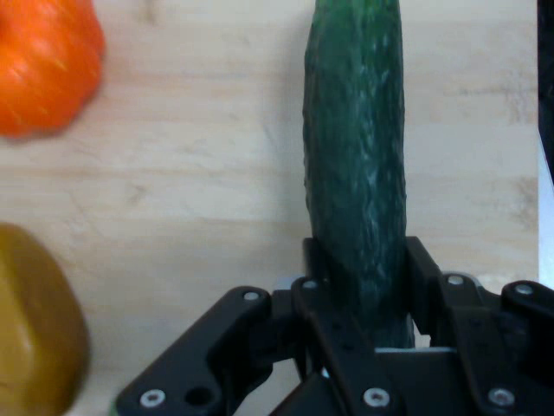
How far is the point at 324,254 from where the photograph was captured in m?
0.178

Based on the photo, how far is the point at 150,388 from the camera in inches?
4.17

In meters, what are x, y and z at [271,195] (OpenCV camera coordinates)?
(-0.003, -0.006, 0.248)

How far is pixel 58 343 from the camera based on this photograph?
0.229 meters

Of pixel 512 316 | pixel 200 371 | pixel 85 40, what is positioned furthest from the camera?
pixel 85 40

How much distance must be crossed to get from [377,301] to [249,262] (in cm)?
8.6

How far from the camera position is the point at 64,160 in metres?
0.261

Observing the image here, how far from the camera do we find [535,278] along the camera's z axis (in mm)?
231

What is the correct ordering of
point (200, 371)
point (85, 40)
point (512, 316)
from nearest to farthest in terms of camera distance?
point (200, 371) < point (512, 316) < point (85, 40)

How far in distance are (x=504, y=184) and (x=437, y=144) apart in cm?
3.4

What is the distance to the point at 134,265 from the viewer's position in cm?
25.0

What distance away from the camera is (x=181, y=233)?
250 mm

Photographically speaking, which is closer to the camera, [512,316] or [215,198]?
[512,316]

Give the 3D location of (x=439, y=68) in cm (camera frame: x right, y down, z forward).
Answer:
(7.6, -6.5, 24.7)

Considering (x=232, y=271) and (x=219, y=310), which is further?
(x=232, y=271)

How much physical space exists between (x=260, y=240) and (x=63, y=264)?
0.096 m

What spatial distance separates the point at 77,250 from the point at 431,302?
173 mm

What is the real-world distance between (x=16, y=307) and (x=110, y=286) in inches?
1.65

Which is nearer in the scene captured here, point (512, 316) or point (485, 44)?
point (512, 316)

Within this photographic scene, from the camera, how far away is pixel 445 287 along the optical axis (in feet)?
0.469

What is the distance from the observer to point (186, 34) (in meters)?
0.264

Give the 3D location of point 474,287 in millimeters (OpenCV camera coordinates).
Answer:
(54, 22, 144)
